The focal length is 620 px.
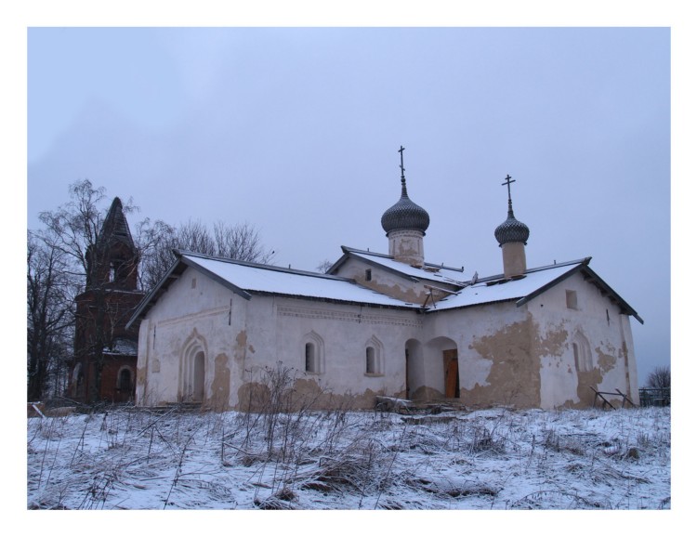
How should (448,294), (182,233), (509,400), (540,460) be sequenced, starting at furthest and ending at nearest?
1. (182,233)
2. (448,294)
3. (509,400)
4. (540,460)

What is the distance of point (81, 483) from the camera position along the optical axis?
5.50 metres

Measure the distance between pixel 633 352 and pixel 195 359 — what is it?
573 inches

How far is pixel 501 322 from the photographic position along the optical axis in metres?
18.4

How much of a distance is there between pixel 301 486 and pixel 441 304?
14883 millimetres

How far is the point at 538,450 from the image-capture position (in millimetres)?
8953

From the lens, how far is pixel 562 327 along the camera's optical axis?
18.7 metres

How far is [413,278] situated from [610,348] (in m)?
6.83

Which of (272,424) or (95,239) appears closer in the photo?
(272,424)

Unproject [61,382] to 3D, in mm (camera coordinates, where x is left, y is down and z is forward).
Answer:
(16710, 6635, 36406)

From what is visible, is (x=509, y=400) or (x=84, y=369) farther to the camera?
(x=84, y=369)

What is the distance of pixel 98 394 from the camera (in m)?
23.0

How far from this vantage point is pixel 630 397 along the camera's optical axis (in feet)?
68.0

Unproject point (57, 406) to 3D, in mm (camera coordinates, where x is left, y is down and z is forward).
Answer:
(7966, 3773, 17078)

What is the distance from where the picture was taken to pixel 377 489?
19.6 feet

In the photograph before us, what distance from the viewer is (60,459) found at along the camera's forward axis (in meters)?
6.75

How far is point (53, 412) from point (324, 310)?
7.43 m

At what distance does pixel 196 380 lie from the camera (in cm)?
1802

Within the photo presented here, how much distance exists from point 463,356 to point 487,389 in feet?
4.37

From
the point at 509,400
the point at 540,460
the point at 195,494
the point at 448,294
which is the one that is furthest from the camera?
the point at 448,294

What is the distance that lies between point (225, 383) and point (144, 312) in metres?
5.59

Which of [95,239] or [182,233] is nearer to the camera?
[95,239]

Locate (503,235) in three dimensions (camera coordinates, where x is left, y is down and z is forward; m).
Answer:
(-5.28, -1.13, 21.33)
